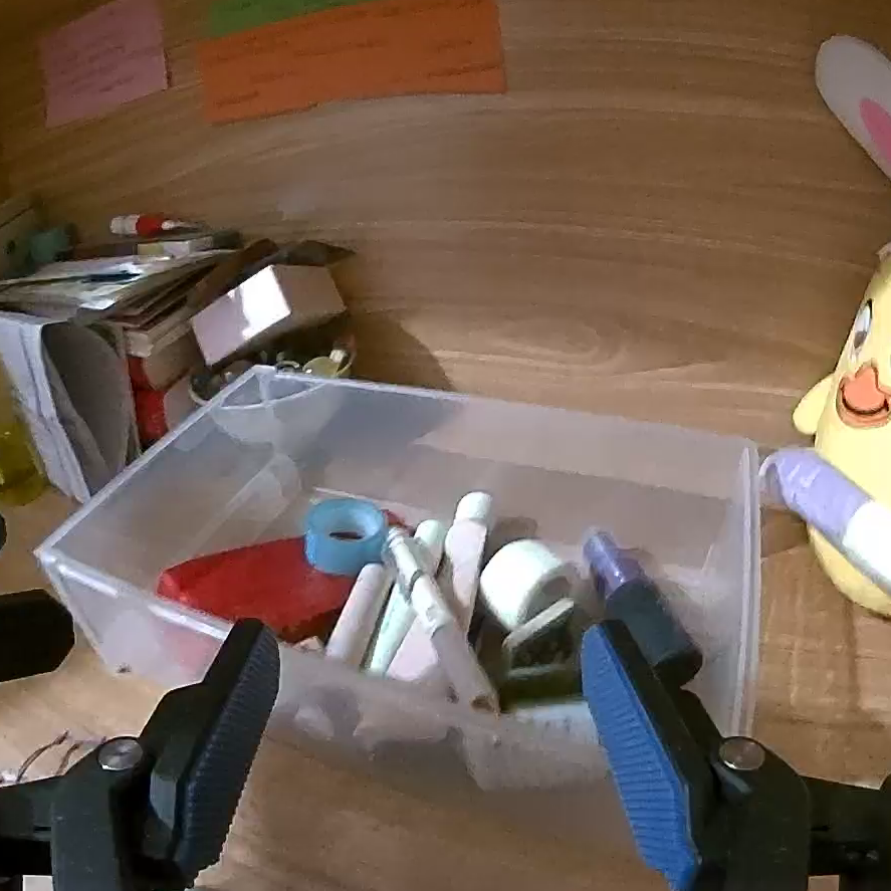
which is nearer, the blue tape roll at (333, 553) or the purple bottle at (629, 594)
the purple bottle

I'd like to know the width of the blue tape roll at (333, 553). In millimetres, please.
38 mm

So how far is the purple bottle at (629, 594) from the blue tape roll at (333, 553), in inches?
5 in

